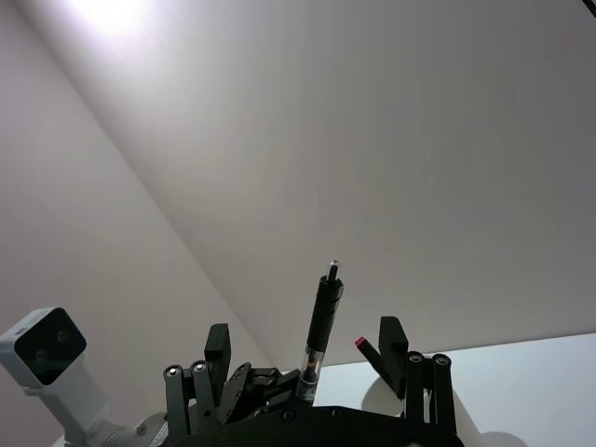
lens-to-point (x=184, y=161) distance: 0.804 metres
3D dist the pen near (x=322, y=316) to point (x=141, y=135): 0.834 metres
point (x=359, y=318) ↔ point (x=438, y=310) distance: 0.169 metres
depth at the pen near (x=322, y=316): 0.189 metres
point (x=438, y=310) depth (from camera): 0.541 metres
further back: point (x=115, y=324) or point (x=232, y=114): Point (x=115, y=324)
